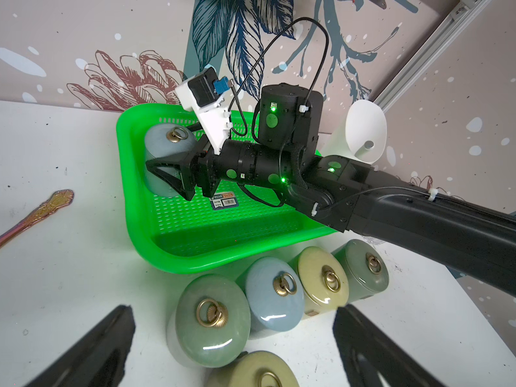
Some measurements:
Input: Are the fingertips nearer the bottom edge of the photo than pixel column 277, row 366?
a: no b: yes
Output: a: no
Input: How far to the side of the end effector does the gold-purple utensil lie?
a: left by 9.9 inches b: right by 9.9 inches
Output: a: left by 9.9 inches
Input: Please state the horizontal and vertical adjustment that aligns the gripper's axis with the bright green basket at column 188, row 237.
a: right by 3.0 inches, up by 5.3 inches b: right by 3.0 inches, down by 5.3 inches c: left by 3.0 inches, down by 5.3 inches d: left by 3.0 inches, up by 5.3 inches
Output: c: left by 3.0 inches, down by 5.3 inches
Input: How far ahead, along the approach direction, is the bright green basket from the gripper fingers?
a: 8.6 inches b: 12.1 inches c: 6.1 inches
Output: a: 8.6 inches
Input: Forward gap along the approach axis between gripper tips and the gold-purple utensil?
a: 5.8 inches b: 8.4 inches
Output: b: 8.4 inches
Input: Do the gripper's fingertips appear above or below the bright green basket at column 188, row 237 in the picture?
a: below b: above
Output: a: below
